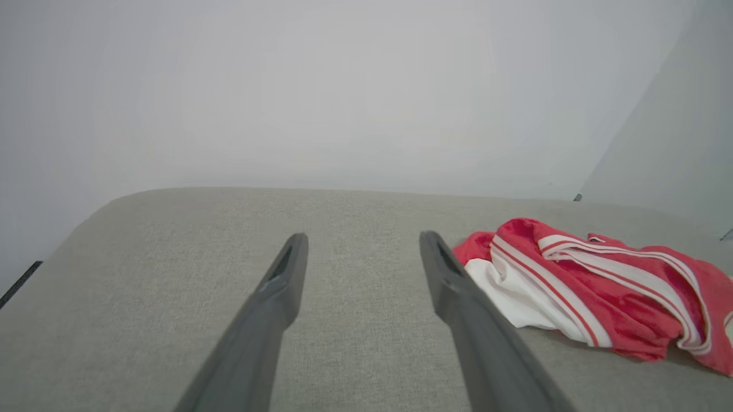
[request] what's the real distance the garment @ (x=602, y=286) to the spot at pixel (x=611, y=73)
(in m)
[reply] 0.573 m
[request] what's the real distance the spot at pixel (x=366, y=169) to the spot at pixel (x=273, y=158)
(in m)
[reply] 0.183 m
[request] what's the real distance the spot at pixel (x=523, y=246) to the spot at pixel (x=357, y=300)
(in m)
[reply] 0.178 m
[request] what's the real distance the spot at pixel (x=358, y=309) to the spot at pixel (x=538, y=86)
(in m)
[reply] 0.577 m
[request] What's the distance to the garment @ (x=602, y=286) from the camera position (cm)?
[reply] 25.9 cm
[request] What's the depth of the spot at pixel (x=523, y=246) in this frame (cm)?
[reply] 28.8 cm
